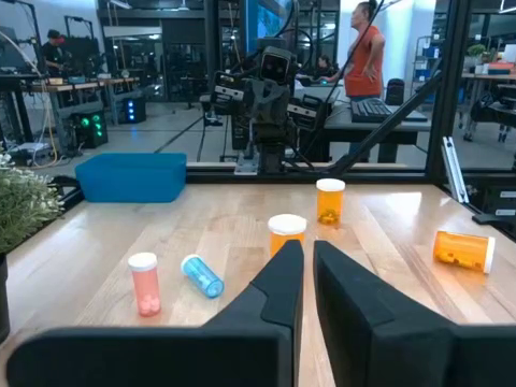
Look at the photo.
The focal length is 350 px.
### If a cloth were dragged sideways across the view toward the right, which would be the final one it met, the light blue bottle located at (203, 277) or the small orange medicine bottle located at (463, 251)?
[A] the light blue bottle [B] the small orange medicine bottle
B

### If I want to set a napkin beside the small orange medicine bottle located at (463, 251) on the side away from the light blue bottle located at (203, 277), which side of the small orange medicine bottle located at (463, 251) is that in the image, left or right?
[A] left [B] right
B

